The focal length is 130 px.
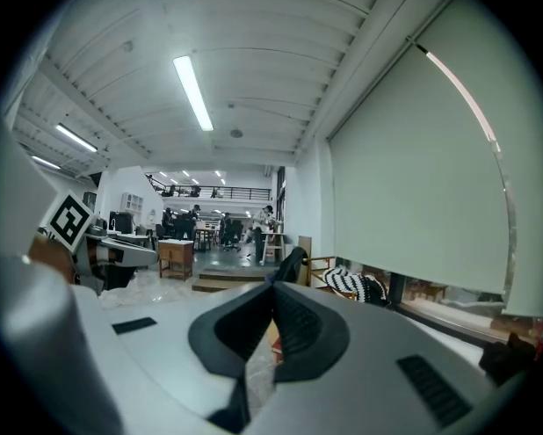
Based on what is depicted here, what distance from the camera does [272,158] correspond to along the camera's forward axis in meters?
2.916

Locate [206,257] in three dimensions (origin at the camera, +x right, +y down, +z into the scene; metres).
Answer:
(-1.788, 1.095, 3.381)

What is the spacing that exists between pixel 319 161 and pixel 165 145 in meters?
3.341

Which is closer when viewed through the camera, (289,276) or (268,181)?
(289,276)

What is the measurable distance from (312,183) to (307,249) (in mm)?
1113

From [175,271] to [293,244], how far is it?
2642mm

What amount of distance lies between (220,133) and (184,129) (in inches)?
29.23

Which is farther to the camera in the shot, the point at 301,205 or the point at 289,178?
the point at 289,178

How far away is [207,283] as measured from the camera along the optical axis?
2076 millimetres

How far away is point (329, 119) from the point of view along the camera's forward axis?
5.132 feet

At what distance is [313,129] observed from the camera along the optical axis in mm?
1867

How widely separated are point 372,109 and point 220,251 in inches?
185.23

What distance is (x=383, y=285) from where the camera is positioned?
70.2 cm

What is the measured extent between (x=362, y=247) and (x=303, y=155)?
209.2 centimetres

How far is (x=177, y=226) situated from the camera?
3202 mm

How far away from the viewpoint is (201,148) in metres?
2.674

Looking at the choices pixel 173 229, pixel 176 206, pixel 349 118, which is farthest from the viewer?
pixel 176 206

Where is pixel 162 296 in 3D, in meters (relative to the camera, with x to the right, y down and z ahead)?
(-1.651, 1.192, 1.486)

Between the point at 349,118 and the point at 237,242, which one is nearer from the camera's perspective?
the point at 349,118

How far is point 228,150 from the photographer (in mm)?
2796

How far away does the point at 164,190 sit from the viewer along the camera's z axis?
4.158m

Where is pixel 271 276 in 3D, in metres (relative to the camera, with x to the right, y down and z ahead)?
(-0.009, 0.846, 1.803)

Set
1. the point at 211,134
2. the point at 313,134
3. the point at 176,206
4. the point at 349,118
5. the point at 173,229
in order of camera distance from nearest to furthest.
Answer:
1. the point at 349,118
2. the point at 313,134
3. the point at 211,134
4. the point at 173,229
5. the point at 176,206
